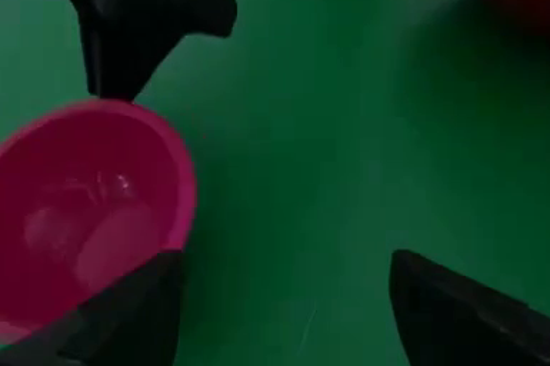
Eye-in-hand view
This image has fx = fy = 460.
claw tip to the small pink bowl near <70, 212> distance: 17.5 centimetres
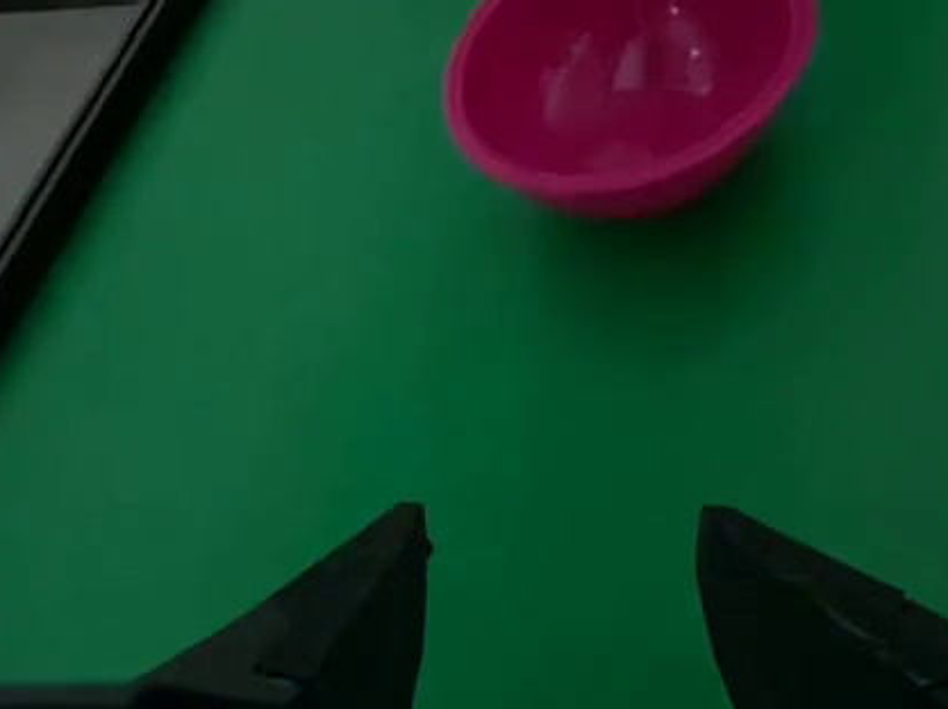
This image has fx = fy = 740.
claw tip to the pink bowl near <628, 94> distance: 22.4 centimetres
